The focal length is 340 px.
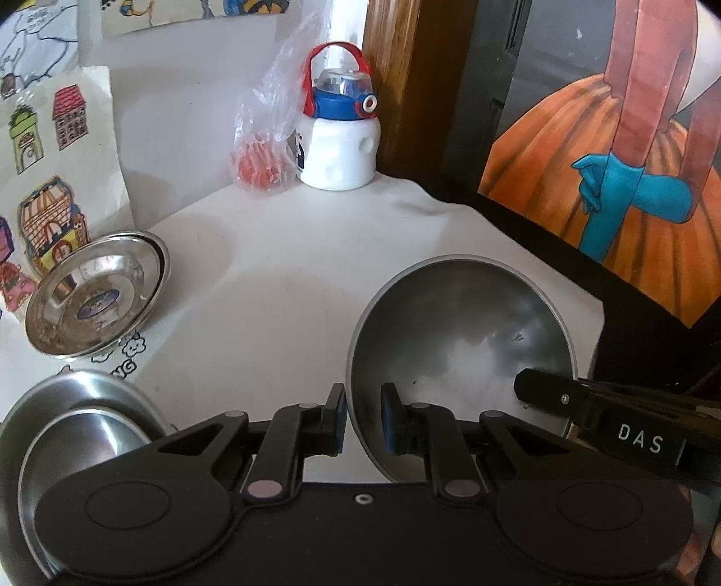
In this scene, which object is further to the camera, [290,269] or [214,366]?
[290,269]

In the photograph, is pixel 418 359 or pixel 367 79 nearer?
pixel 418 359

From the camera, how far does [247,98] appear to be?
0.322 meters

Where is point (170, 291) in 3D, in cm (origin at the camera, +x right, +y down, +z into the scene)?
(-18.9, -1.8, 29.1)

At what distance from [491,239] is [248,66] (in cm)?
39.1

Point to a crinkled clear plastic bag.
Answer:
[264,144]

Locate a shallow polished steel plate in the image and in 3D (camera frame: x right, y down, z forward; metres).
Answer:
(97, 300), at (-0.265, -0.010, 0.259)

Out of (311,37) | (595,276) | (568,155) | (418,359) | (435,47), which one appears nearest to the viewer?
(418,359)

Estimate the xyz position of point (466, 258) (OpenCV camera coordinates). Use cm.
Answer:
(5.2, -2.6, 16.4)

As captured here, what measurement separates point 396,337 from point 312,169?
319 millimetres

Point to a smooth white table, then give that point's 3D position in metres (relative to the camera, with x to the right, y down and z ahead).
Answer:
(280,289), at (-0.078, -0.020, 0.310)

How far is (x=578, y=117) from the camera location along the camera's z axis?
440 mm

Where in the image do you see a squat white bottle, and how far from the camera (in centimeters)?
(338, 140), 37.2 centimeters

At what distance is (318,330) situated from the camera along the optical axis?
0.284 m

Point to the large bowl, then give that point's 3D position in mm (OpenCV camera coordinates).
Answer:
[460,343], at (54, 19, 183)

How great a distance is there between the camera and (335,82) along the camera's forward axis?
13.36 inches

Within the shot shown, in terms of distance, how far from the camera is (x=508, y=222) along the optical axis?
66.6 centimetres

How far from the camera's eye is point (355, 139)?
0.376 m

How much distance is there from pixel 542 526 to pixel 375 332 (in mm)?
122

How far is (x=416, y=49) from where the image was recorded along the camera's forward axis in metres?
0.363

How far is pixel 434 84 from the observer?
46.0 cm

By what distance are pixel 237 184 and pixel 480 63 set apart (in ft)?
1.634
